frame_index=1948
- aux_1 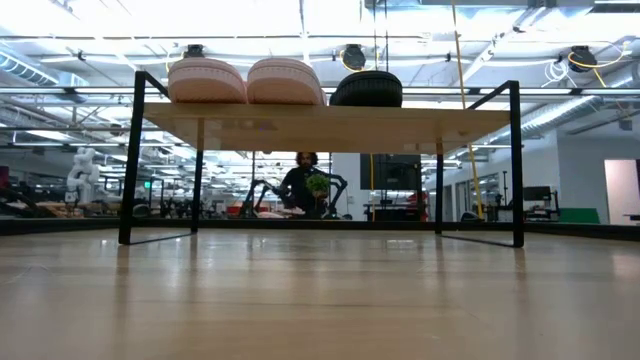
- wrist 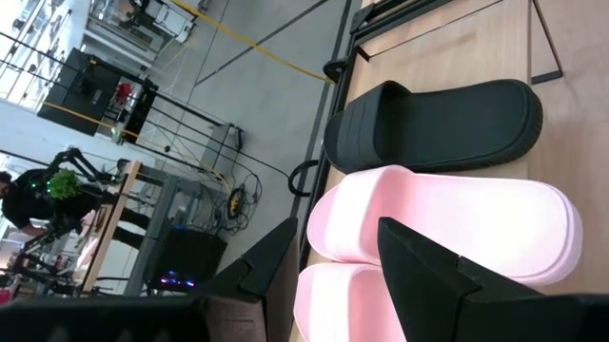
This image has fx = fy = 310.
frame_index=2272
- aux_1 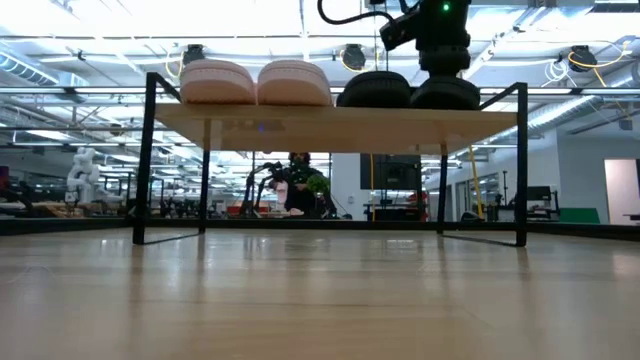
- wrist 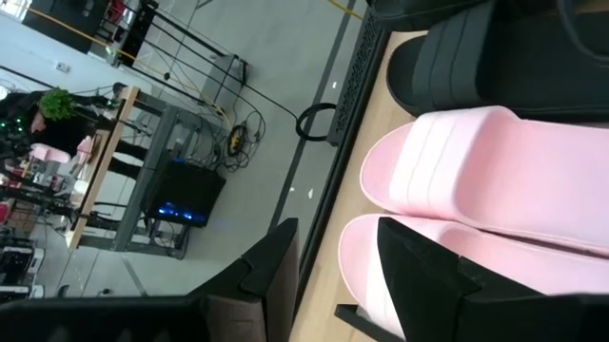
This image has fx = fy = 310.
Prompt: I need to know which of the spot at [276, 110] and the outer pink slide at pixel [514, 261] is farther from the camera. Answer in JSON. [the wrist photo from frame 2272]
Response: {"estimate": "spot at [276, 110]"}

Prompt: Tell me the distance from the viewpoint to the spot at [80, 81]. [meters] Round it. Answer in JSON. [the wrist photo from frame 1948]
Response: {"estimate_m": 2.3}

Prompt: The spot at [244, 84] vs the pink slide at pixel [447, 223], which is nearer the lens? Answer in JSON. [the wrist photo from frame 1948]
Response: {"estimate": "pink slide at pixel [447, 223]"}

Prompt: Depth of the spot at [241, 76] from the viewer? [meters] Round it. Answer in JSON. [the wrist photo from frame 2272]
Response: {"estimate_m": 2.9}

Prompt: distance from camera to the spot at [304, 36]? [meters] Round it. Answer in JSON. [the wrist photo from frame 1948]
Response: {"estimate_m": 2.8}

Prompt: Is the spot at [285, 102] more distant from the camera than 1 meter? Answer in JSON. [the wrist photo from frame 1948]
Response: {"estimate": true}

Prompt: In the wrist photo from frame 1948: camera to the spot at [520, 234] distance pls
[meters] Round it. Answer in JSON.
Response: {"estimate_m": 0.2}

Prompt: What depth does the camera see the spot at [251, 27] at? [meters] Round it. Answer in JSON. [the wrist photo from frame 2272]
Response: {"estimate_m": 3.1}

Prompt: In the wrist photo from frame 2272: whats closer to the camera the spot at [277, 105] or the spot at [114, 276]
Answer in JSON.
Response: {"estimate": "spot at [277, 105]"}

